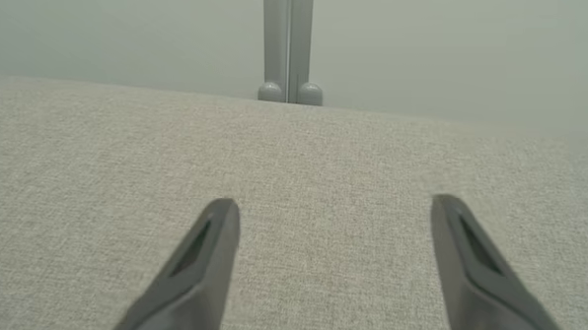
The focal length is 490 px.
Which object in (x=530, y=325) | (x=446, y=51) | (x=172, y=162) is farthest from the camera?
(x=446, y=51)

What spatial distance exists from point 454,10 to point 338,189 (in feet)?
1.45

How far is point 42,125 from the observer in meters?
0.37

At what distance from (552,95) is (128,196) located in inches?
24.62

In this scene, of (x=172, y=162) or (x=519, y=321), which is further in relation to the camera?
(x=172, y=162)

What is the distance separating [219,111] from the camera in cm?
39.6

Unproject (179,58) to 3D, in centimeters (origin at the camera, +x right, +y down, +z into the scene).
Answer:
(-16.9, -15.6, 72.6)

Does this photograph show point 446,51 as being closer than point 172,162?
No

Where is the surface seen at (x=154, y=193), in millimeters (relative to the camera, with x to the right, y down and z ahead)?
(-85, 18, 301)

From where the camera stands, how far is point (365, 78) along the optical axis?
28.18 inches

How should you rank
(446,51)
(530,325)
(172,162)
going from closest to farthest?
(530,325)
(172,162)
(446,51)

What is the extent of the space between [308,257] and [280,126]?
145 mm

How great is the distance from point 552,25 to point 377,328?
1.904 ft

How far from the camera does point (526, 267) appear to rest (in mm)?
262

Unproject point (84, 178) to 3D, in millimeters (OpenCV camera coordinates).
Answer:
(-133, 9, 313)

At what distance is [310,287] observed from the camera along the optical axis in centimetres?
24.3

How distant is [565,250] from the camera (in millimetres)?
276

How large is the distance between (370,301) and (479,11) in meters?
0.53

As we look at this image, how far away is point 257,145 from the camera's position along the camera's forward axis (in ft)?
1.16

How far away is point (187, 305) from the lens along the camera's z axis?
8.1cm

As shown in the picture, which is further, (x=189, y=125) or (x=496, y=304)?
(x=189, y=125)

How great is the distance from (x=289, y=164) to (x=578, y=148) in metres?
0.23

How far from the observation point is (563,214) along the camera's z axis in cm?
30.5
